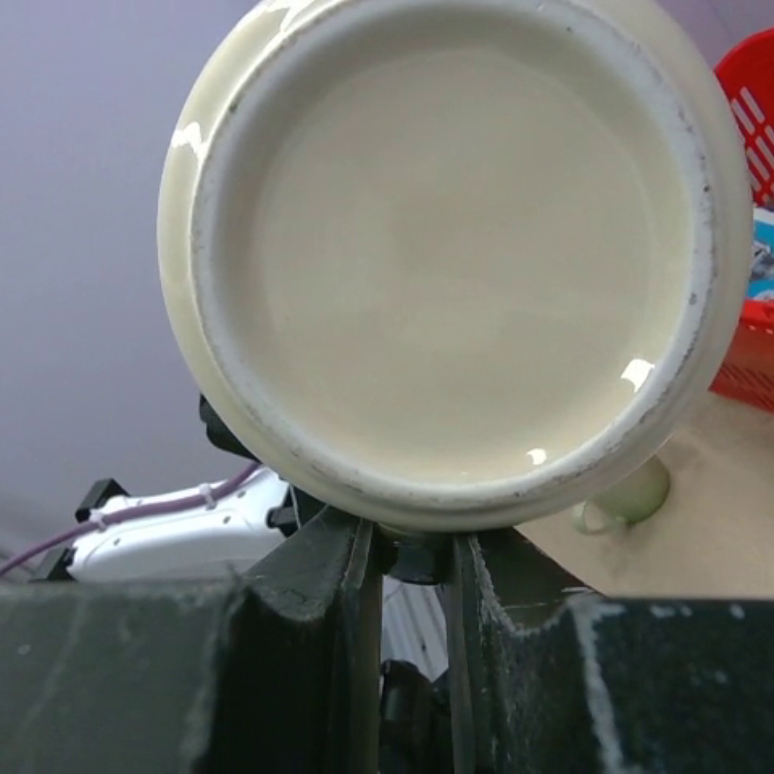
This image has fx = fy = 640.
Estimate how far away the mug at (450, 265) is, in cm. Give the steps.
True span ≈ 8.0 cm
Opposite edges: (160, 265), (747, 265)
Span in pixels = 747 − 160 = 587 px
Depth = focal length × true span ÷ span in pixels = 640 × 8.0 ÷ 587 = 8.7 cm
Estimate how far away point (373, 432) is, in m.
0.091
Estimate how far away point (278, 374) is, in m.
0.088
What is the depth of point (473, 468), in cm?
9.2
